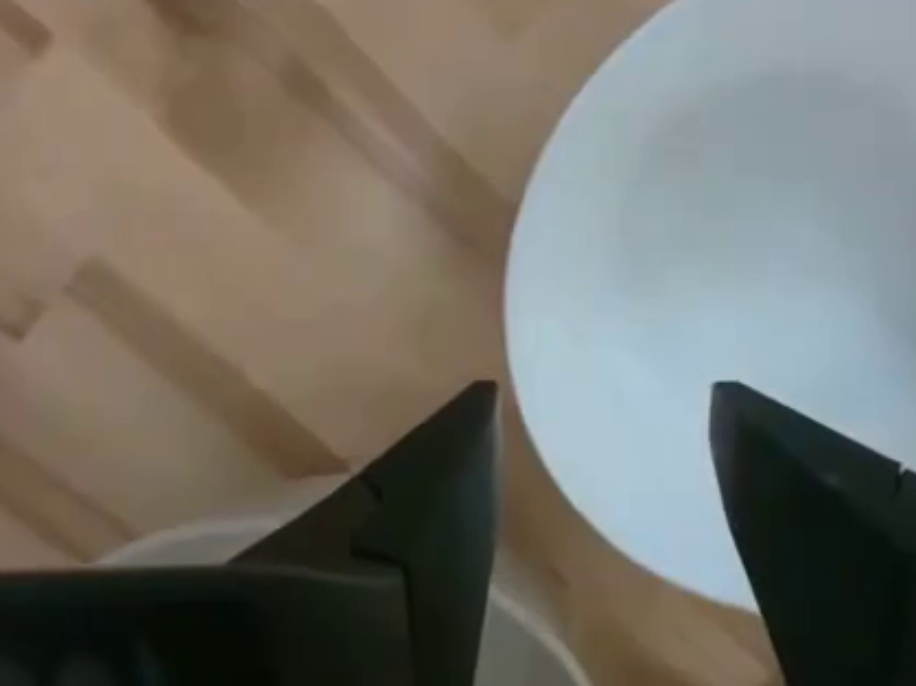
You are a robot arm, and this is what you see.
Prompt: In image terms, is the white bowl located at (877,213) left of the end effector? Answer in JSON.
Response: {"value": false}

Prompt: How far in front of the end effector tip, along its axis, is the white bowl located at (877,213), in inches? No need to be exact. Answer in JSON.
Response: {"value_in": 4}

